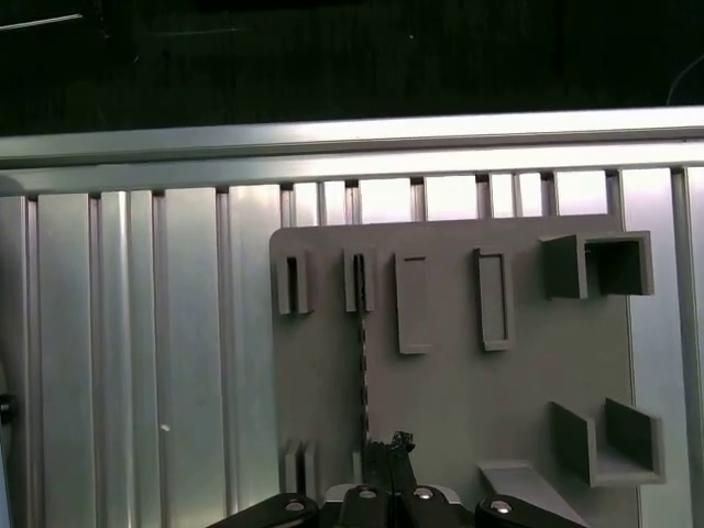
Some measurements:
1. Looking at this photo, what's the depth of the point at (295, 381), in inches?
It's roughly 10.0 inches from the lens.
2. From where this photo was taken, how far away is the point at (438, 377), in inches?
Somewhere near 10.0 inches.
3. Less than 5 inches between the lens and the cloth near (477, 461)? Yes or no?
I can't spot any cloth.
4. Quick sanity check: the gray moulded tray near (462, 384) more than 7.4 inches out from the camera? Yes or no?
yes
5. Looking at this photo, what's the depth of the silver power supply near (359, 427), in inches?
I can't spot any silver power supply.
